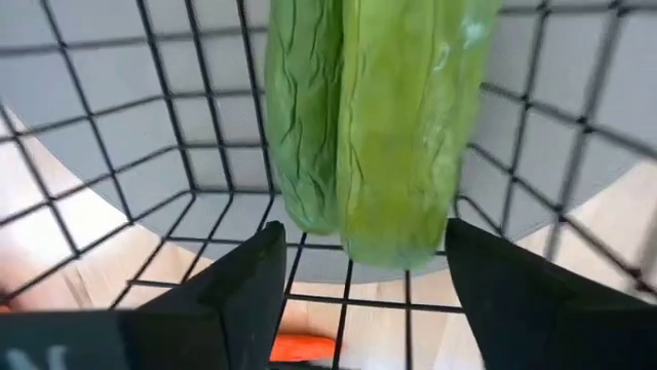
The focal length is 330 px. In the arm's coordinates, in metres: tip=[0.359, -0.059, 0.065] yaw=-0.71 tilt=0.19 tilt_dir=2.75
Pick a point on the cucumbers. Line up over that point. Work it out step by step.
Cucumbers: pixel (390, 122)
Where the gripper would land: (360, 240)
Offset right in the picture ~ 0.006 m
Offset up in the picture ~ 0.041 m
Picture right, in the arm's axes = (cos(yaw), sin(yaw)) = (cos(-0.71), sin(-0.71)) = (0.758, -0.652)
Picture up, in the arm's axes = (-sin(yaw), cos(yaw)) = (0.652, 0.758)
Move = offset right * picture right + offset up * picture up = 0.006 * (0.758, -0.652) + 0.041 * (0.652, 0.758) = (0.031, 0.027) m
New position = tip + move = (0.359, -0.059) + (0.031, 0.027) = (0.390, -0.032) m
Distance to move = sqrt(0.031**2 + 0.027**2) = 0.041 m
Lined up already (within 0.02 m)? 0.041 >= 0.02, so no
